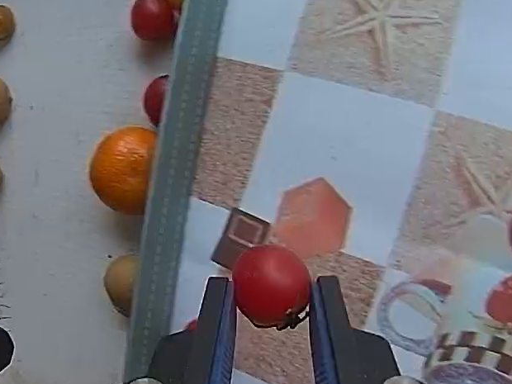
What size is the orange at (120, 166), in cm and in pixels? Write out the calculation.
True span: about 3.3 cm
Edges: (114, 209), (126, 127)
Apparent span = sqrt((126 - 114)^2 + (209 - 127)^2) = 83 px
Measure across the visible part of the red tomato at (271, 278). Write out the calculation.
True span: about 2.0 cm
Edges: (271, 244), (271, 327)
Apparent span = 327 - 244 = 83 px
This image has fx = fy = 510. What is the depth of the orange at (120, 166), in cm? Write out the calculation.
Depth = focal length * true span / apparent span = 510 * 3.3 / 83 = 20.3 cm
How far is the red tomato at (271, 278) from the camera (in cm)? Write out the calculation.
Depth = focal length * true span / apparent span = 510 * 2.0 / 83 = 12.3 cm
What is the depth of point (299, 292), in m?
0.119
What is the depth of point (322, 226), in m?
0.199
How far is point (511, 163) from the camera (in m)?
0.175
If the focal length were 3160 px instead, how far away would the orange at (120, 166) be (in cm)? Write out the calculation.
Depth = focal length * true span / apparent span = 3160 * 3.3 / 83 = 125.6 cm
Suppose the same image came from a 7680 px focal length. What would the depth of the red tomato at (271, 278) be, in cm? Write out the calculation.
Depth = focal length * true span / apparent span = 7680 * 2.0 / 83 = 185.1 cm
